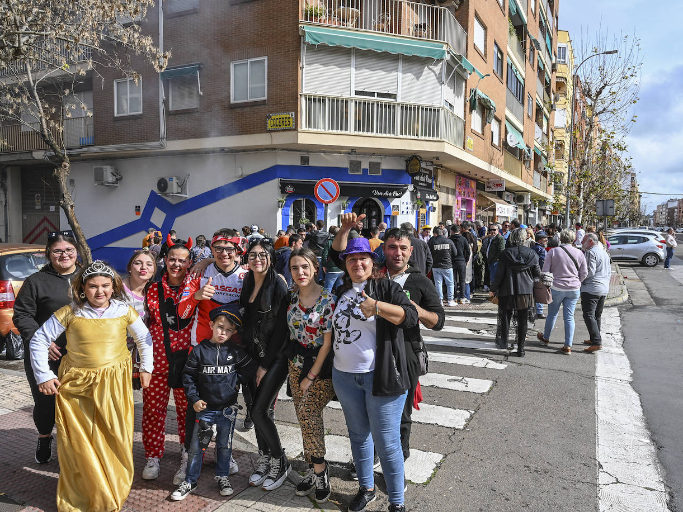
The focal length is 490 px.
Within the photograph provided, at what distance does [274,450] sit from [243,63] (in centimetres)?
1447

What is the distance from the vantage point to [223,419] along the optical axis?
343 centimetres

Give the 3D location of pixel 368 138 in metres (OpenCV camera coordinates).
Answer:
(0.85, -3.64, 15.15)

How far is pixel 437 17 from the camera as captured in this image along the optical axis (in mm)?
16870

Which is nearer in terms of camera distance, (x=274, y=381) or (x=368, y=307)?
(x=368, y=307)

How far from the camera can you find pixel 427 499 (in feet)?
11.2

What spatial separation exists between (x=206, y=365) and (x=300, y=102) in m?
12.5

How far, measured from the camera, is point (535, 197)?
37.1 metres

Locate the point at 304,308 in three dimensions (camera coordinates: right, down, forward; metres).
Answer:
(-0.25, 0.36, 3.38)

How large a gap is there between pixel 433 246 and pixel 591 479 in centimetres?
747

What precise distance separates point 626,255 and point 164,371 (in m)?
24.0

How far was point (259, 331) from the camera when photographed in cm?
355

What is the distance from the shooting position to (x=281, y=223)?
15.7m

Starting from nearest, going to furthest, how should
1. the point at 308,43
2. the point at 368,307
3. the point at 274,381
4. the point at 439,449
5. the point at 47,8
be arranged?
the point at 368,307, the point at 274,381, the point at 439,449, the point at 47,8, the point at 308,43

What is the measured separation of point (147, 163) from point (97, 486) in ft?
53.8

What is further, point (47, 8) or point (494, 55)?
point (494, 55)

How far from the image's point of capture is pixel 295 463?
3.95 metres

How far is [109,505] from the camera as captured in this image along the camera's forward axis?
10.3 ft

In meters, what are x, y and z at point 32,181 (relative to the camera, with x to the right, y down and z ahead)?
(-13.31, -3.22, 21.41)

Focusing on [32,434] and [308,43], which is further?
[308,43]

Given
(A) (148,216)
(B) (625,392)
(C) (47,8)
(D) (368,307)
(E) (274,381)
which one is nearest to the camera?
(D) (368,307)

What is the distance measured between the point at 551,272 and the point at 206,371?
593 centimetres

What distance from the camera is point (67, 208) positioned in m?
12.6
